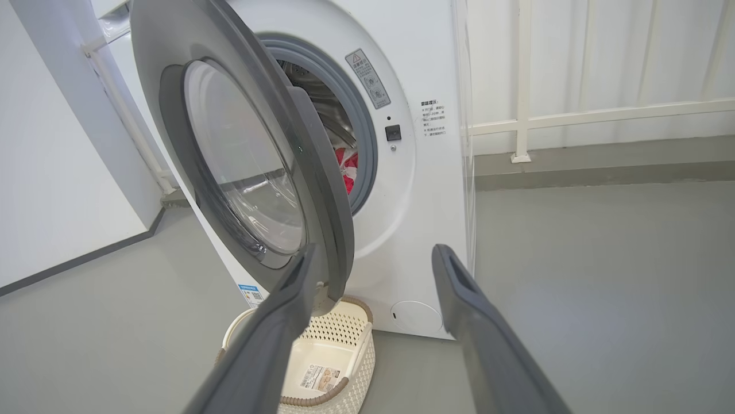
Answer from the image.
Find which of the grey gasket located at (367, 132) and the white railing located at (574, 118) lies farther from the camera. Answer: As for the grey gasket located at (367, 132) and the white railing located at (574, 118), the farther away is the white railing.
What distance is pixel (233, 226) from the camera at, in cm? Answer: From the viewpoint of this photo, pixel (233, 226) is 54.2 cm away.
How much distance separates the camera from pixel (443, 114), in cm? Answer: Pixel (443, 114) appears at a camera distance of 34.7 cm.
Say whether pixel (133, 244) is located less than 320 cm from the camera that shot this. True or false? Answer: True
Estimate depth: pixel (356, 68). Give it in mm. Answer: From the viewpoint of this photo, pixel (356, 68) is 369 mm away.
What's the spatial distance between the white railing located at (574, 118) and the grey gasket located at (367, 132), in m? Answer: In the real scene, the white railing located at (574, 118) and the grey gasket located at (367, 132) are separated by 0.930 m, point to point.
